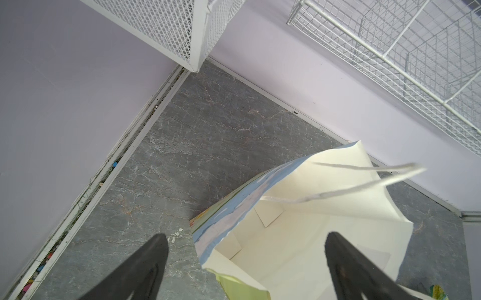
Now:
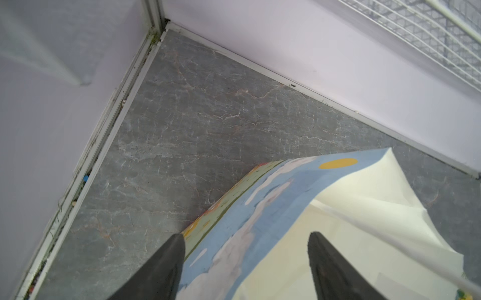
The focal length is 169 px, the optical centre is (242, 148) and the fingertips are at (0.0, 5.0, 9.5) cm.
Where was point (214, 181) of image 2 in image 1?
[224, 180]
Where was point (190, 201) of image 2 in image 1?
[202, 194]
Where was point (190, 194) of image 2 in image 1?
[202, 188]
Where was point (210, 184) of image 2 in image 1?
[220, 182]
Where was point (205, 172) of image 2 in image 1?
[217, 171]
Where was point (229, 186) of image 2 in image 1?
[236, 186]
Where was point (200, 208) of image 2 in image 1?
[210, 201]
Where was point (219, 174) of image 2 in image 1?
[229, 175]
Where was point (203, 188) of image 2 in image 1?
[214, 185]
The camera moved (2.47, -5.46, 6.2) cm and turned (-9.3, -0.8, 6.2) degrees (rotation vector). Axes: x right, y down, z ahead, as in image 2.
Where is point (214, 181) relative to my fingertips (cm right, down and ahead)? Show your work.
Match in image 1: (224, 180)
Lens distortion: small
With the camera's turn undone = (224, 180) rotated by (9.3, 0.8, -6.2) degrees = (229, 154)
Parallax in y = 154 - 181 = -27 px
Pixels from centre = 154 - 148 = 6 px
Depth = (focal length × move down - pixels from centre × move ahead) / parallax = (169 × (-5.46) - 6 × 6.2) / (-27) = (-922.74 - 37.2) / (-27) = -959.94 / (-27) = 35.6 cm
Right of the camera ≈ -5.8 cm
Down from the camera ≈ 6.6 cm
Offset = (right, down, depth) - fingertips = (-5.8, 6.6, 35.6) - (0.0, 5.0, 9.5) = (-5.8, 1.6, 26.1) cm
Between the fingers? no
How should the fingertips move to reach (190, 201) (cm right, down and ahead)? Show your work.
Match in image 1: (202, 194)
Lens distortion: small
With the camera's turn undone = (202, 194) rotated by (9.3, 0.8, -6.2) degrees = (209, 169)
Parallax in y = 169 - 201 = -32 px
Pixels from centre = 169 - 148 = 21 px
Depth = (focal length × move down - pixels from centre × move ahead) / parallax = (169 × (-5.46) - 21 × 6.2) / (-32) = (-922.74 - 130.2) / (-32) = -1052.94 / (-32) = 32.9 cm
Right of the camera ≈ -10.1 cm
Down from the camera ≈ 9.7 cm
Offset = (right, down, depth) - fingertips = (-10.1, 9.7, 32.9) - (0.0, 5.0, 9.5) = (-10.1, 4.7, 23.4) cm
Between the fingers? no
